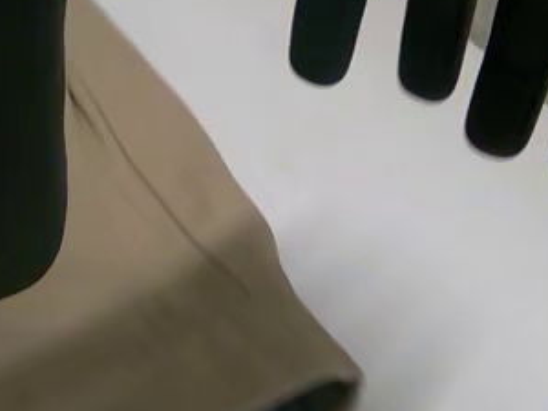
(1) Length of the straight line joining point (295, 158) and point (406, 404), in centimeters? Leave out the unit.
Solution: 14.5
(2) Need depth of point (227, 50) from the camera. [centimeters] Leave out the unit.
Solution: 43.5
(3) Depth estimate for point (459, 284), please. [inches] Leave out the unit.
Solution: 14.9
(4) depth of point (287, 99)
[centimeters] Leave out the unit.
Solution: 42.6
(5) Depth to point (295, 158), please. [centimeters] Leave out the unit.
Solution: 39.0
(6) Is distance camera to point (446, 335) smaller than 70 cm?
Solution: Yes.
